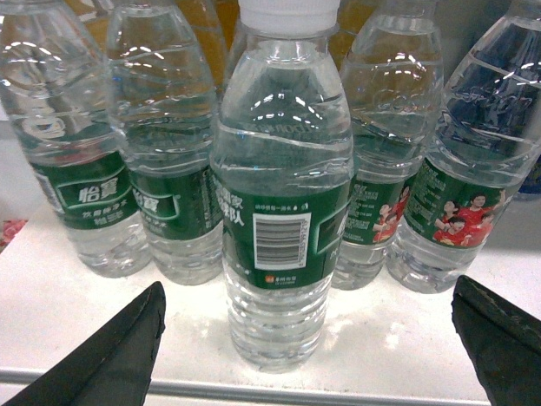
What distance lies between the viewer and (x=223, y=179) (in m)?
0.13

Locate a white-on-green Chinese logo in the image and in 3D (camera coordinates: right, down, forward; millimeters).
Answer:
(91, 195), at (-118, -5, 230)

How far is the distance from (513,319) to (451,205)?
0.512 feet

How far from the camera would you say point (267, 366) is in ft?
0.77

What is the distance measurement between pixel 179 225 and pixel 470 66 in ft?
0.65

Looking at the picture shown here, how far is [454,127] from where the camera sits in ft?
0.66

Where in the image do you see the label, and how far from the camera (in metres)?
[459, 217], 0.221 metres

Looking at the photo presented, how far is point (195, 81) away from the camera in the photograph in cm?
19.3

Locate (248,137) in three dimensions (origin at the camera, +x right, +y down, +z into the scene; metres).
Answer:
(-0.008, -0.024, 0.126)

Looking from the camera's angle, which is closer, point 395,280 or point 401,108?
point 401,108

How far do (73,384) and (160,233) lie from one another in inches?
7.26

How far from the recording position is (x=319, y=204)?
128 millimetres

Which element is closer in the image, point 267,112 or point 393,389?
point 267,112

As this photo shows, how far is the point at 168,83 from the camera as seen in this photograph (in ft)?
0.62

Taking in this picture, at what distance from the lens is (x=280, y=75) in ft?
0.39

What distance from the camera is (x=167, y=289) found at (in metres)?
0.28

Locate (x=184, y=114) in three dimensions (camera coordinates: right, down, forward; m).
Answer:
(-0.048, -0.050, 0.197)

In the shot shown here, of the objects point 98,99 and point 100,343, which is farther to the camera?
point 98,99

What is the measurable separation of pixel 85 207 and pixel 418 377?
0.26 meters

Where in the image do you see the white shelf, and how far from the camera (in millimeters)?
(42, 300), 275 millimeters
